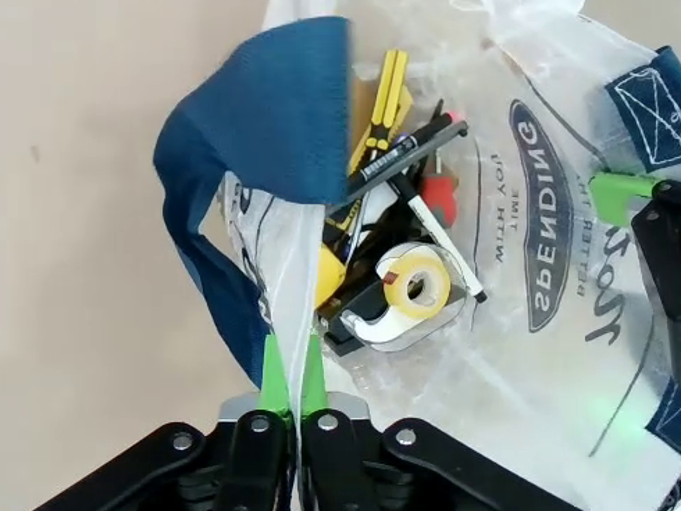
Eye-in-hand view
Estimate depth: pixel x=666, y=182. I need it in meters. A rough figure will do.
0.15 meters
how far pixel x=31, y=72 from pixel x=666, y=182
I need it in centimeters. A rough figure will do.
42 centimeters
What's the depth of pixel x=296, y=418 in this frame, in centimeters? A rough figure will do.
12 centimeters
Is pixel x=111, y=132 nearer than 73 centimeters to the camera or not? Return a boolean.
True
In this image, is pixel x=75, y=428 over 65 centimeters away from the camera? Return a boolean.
False
